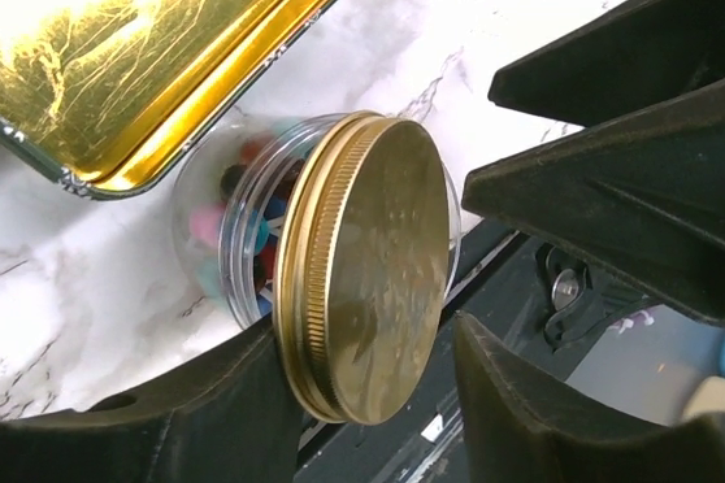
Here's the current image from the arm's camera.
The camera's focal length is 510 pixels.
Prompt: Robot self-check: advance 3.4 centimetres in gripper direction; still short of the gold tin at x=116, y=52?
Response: Yes.

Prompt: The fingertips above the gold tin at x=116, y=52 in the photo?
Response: No.

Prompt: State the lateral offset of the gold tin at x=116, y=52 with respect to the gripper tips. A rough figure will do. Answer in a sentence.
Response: Relative to the jaws, the side-to-side position of the gold tin at x=116, y=52 is 8 centimetres left.

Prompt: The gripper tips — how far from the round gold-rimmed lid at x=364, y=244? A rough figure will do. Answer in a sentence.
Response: The gap between the jaw tips and the round gold-rimmed lid at x=364, y=244 is about 3 centimetres.

